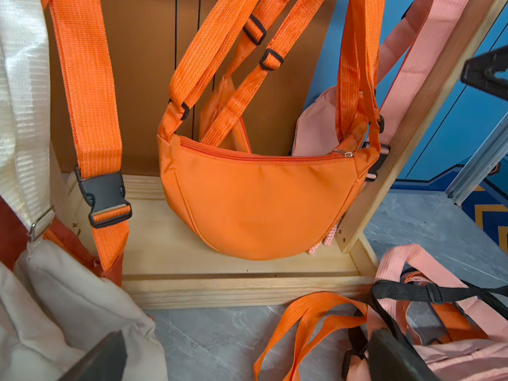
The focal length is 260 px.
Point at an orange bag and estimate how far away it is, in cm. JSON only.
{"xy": [261, 207], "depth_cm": 39.2}
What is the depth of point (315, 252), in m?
0.54
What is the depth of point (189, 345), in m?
0.37
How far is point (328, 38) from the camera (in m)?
0.51
